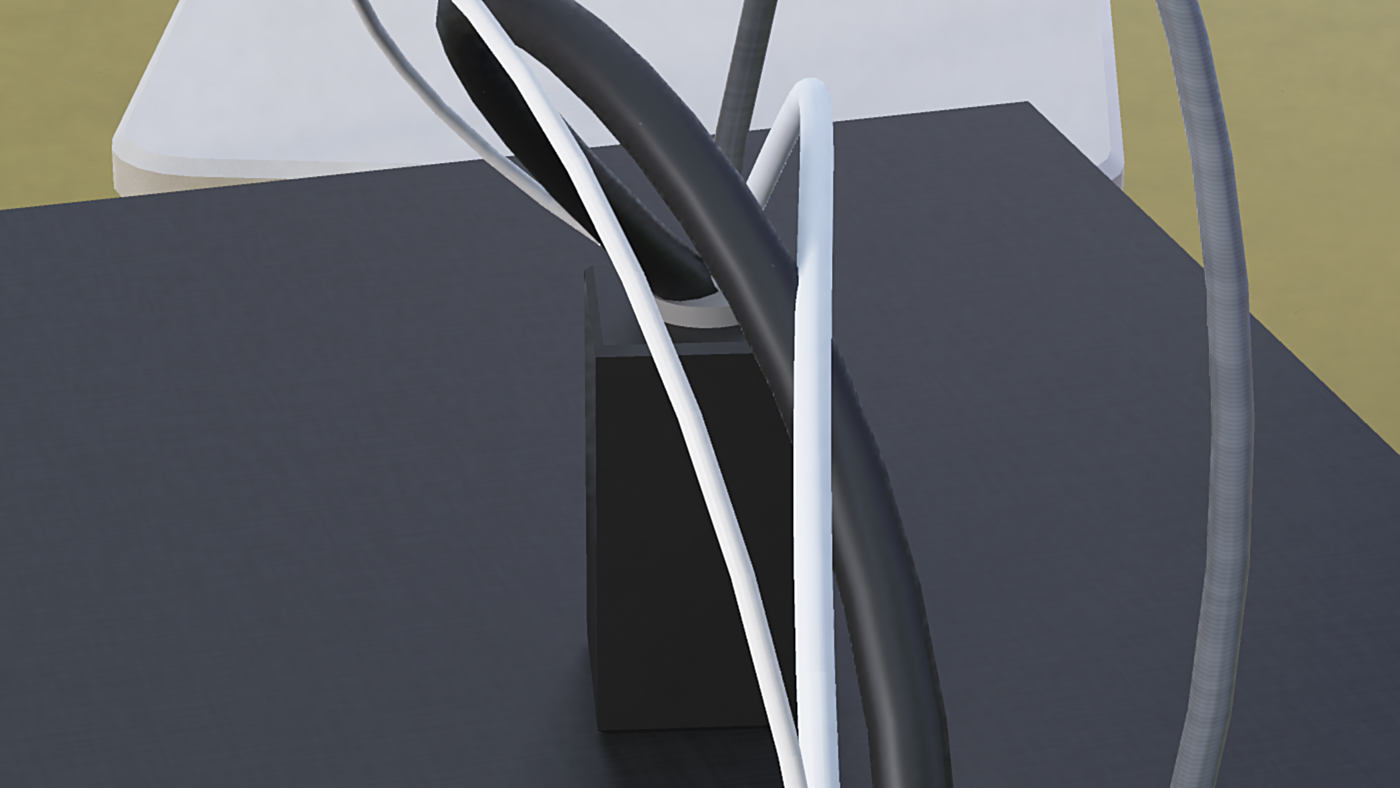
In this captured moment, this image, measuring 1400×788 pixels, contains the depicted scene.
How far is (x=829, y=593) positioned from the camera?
69.6 cm

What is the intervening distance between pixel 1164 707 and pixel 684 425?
420mm

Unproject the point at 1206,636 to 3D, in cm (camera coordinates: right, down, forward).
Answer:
(8.5, 4.1, 74.5)

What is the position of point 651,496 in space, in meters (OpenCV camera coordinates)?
(-0.011, 0.023, 1.008)

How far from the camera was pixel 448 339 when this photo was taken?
1243 millimetres

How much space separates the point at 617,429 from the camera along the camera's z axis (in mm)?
1001

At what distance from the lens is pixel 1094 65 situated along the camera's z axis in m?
2.003

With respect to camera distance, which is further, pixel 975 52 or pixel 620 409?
pixel 975 52

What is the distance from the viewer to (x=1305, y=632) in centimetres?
108.3

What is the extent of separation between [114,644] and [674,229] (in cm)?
29.8

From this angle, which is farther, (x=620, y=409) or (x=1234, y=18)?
(x=1234, y=18)

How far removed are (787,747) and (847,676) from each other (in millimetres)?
411

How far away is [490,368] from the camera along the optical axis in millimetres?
1225

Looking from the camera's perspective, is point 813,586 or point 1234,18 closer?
point 813,586

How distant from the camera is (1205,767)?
28.92 inches

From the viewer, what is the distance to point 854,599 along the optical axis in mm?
718

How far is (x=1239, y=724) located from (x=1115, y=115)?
93.9 centimetres

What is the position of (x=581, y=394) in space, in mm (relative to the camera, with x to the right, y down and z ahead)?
(-32, 0, 1209)

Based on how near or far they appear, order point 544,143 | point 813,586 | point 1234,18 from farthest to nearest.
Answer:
1. point 1234,18
2. point 544,143
3. point 813,586

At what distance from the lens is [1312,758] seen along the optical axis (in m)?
1.026

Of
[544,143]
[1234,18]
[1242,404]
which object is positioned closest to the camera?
[1242,404]

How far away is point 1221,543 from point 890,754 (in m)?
0.078

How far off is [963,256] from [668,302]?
12.14 inches
